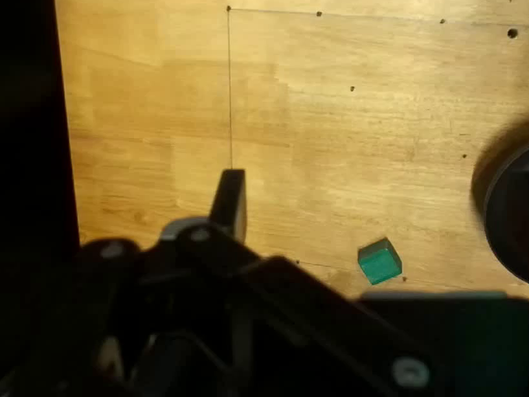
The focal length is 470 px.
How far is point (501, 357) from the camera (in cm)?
8.2
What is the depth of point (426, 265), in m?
0.63
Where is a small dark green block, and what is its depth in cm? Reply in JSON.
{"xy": [380, 261], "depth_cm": 62.9}
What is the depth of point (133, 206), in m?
0.72
